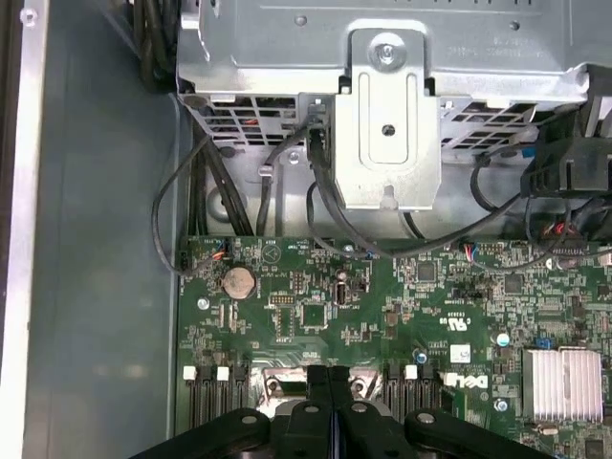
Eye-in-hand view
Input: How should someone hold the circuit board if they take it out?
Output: By its edges, after grounding themselves
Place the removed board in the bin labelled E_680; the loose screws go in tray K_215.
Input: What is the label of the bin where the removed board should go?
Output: E_680
Input: Tell me which of pixel 27,132 and the metal drive cage located at 388,124 sits nearer to the lens.
Output: Pixel 27,132 is in front.
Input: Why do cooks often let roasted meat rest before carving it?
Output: Resting helps the meat keep more of its juices when it is cut.
Input: Which is farther away in this picture, pixel 109,295 or pixel 441,377?
Output: Pixel 441,377, I'd say.
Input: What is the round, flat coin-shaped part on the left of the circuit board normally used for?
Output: Powering the clock and saved settings
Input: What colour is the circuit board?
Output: Green
